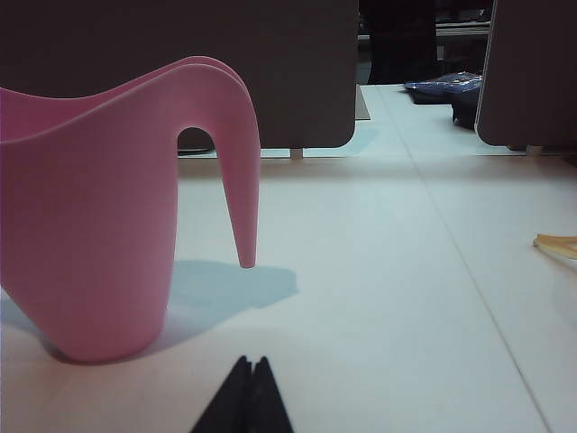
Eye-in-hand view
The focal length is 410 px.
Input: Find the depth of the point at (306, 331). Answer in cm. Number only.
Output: 34.1
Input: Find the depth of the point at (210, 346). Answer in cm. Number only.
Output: 33.0
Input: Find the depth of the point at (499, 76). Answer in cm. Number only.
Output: 63.9
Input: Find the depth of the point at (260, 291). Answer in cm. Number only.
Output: 39.2
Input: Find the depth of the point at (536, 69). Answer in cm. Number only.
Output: 62.8
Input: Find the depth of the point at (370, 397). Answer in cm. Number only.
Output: 28.2
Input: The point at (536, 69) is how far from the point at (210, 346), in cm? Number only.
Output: 62.3
